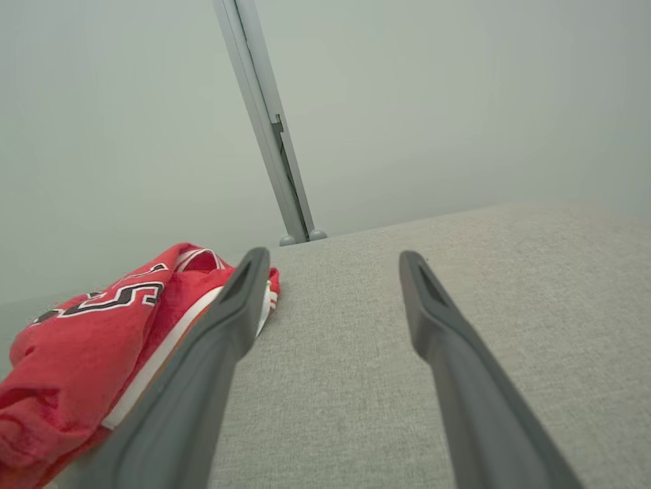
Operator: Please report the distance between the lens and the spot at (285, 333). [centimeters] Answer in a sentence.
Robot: Relative to the camera, the spot at (285, 333) sits at a depth of 28.1 cm.
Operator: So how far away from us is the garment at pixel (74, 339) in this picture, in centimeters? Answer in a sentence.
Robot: In this image, the depth of the garment at pixel (74, 339) is roughly 19.5 cm.
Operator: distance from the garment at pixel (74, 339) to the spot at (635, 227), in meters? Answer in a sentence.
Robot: The direct distance between the garment at pixel (74, 339) and the spot at (635, 227) works out to 0.475 m.
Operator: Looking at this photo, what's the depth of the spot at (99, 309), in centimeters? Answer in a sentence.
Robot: Seen from the camera, the spot at (99, 309) lies at a depth of 22.3 cm.
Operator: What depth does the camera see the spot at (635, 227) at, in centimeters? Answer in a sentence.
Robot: Relative to the camera, the spot at (635, 227) sits at a depth of 30.9 cm.
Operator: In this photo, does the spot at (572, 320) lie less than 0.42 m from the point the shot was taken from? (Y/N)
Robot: Y
